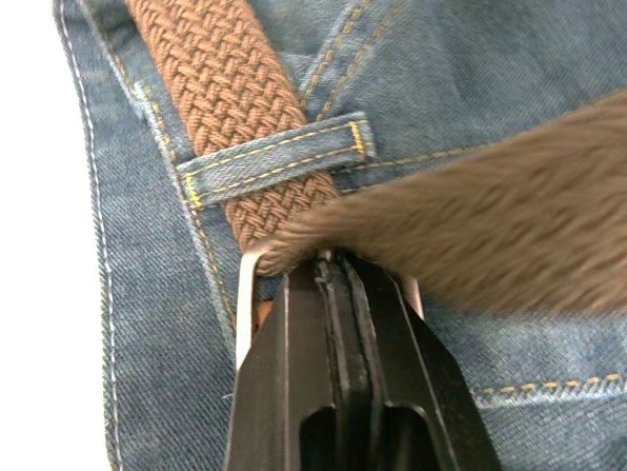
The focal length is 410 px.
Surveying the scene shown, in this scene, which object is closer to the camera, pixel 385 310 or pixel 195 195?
pixel 385 310

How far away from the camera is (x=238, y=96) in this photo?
0.105 meters

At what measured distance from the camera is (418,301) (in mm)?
81

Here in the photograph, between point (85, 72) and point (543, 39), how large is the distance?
130 mm

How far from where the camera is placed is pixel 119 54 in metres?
0.121

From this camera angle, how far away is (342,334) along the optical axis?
0.065 meters

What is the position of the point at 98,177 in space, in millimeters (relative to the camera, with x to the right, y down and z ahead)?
(-60, -16, 114)

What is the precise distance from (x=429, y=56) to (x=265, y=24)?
0.160 feet

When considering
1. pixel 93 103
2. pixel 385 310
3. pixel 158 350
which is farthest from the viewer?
pixel 93 103

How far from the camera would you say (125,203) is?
110mm

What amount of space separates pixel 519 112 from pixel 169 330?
100 millimetres

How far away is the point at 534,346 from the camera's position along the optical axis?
0.082m

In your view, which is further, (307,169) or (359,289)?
(307,169)

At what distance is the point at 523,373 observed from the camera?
8.3cm

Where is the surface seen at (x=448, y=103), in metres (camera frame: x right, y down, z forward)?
(0.034, -0.033, 0.105)

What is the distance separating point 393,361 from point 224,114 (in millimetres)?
73

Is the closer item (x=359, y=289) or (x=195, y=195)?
(x=359, y=289)

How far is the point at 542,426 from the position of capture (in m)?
0.083

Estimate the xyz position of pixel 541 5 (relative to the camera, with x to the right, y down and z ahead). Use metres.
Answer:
(0.060, -0.060, 0.109)

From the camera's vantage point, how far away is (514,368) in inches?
3.29

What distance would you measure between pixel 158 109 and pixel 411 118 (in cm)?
6.7

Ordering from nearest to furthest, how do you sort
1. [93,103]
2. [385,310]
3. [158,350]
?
[385,310]
[158,350]
[93,103]

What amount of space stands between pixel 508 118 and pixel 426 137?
2.1 cm
